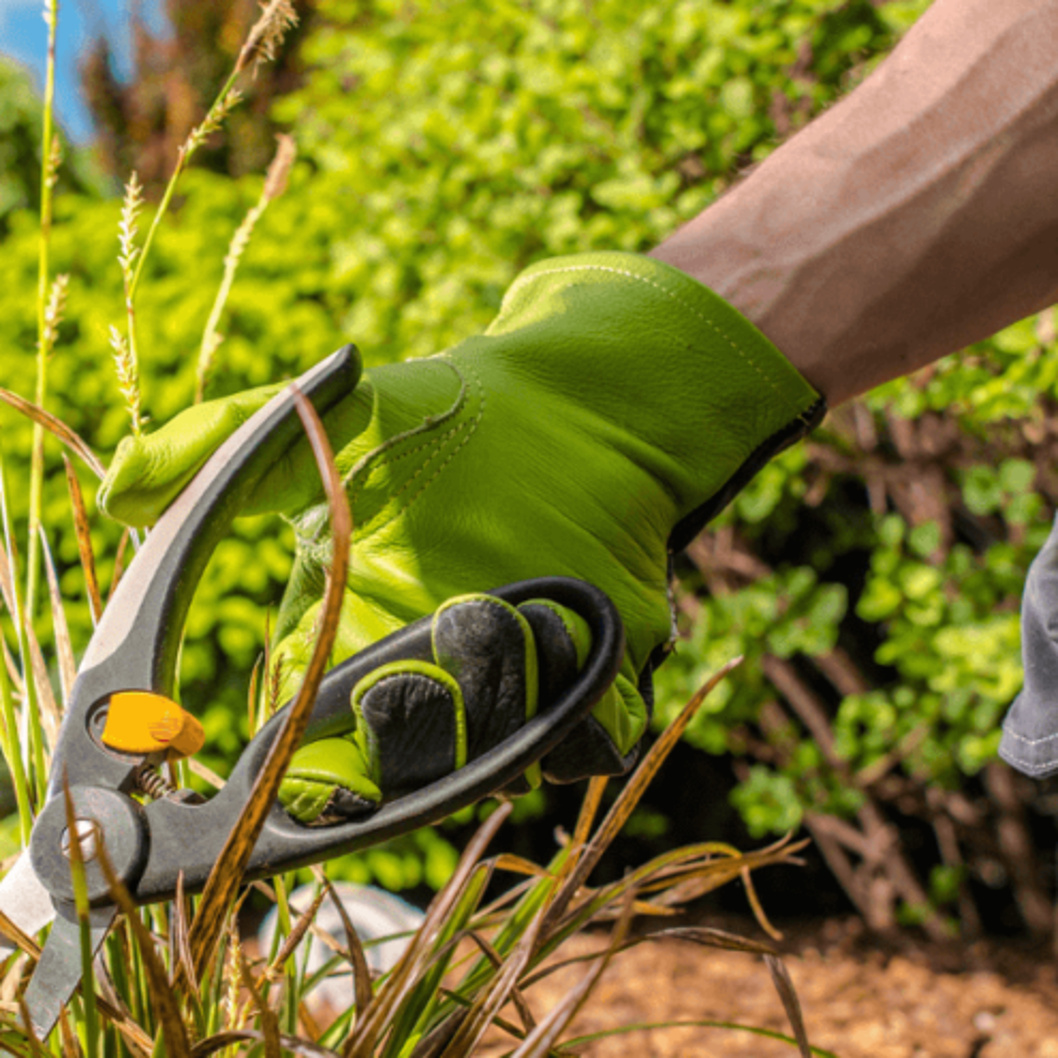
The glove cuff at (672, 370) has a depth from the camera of 0.508 metres.
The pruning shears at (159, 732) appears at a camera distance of 0.461 metres.
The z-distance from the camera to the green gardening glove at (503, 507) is 0.496 metres.
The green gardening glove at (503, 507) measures 0.122 metres across.
